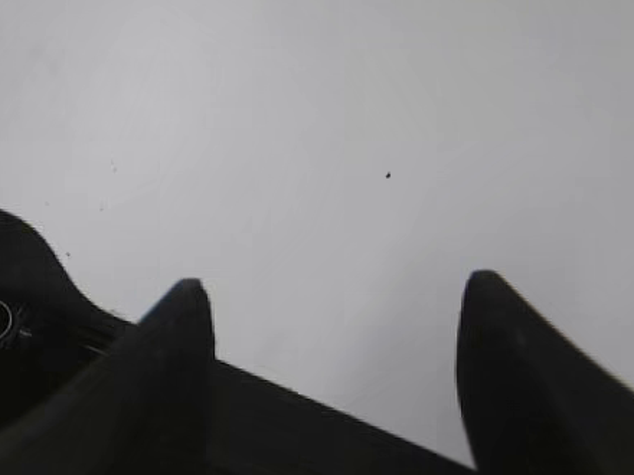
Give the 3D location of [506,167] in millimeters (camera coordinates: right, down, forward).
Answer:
(100, -37, 367)

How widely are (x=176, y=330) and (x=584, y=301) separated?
12.06 inches

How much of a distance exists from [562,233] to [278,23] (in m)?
0.184

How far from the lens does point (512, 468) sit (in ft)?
0.318

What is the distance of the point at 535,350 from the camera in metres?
0.093

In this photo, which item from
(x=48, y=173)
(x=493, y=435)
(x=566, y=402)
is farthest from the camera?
(x=48, y=173)

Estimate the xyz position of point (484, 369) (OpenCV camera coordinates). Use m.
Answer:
(0.025, 0.020, 0.106)

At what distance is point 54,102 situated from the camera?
346mm

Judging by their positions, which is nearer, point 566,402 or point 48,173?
point 566,402

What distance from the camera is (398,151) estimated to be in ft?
1.187

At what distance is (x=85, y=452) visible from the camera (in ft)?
0.244

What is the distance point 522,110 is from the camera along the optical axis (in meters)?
0.372

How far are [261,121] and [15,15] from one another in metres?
0.130

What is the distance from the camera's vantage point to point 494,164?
1.202 ft

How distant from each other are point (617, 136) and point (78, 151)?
28.0cm

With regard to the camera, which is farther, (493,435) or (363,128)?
(363,128)

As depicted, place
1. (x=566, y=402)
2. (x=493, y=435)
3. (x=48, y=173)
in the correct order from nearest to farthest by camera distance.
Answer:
1. (x=566, y=402)
2. (x=493, y=435)
3. (x=48, y=173)

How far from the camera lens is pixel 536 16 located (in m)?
0.380

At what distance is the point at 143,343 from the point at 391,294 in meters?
0.263

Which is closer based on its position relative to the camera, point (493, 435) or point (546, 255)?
point (493, 435)

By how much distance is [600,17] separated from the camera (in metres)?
0.384

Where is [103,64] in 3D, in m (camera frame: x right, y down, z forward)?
(-0.106, -0.086, 0.351)

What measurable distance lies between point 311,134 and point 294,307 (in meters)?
0.087
